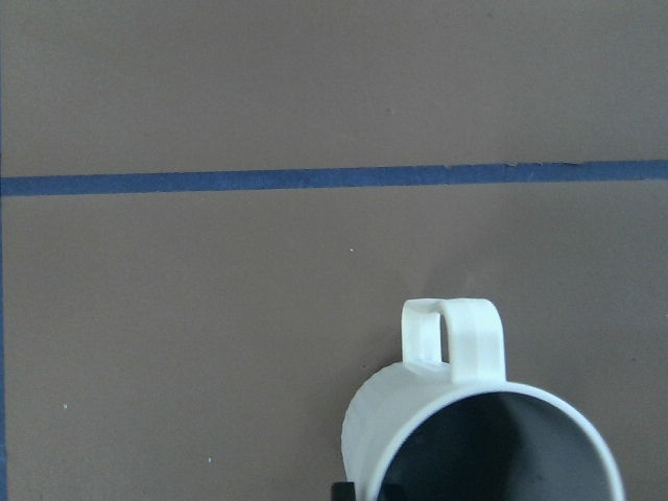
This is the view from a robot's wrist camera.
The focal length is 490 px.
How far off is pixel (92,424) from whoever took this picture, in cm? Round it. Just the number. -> 25
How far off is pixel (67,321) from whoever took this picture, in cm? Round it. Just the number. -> 25
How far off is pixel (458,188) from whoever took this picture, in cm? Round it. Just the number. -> 25
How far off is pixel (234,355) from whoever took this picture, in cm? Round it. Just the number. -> 25
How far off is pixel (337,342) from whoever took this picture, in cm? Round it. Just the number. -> 25
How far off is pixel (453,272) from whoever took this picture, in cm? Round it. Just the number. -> 25
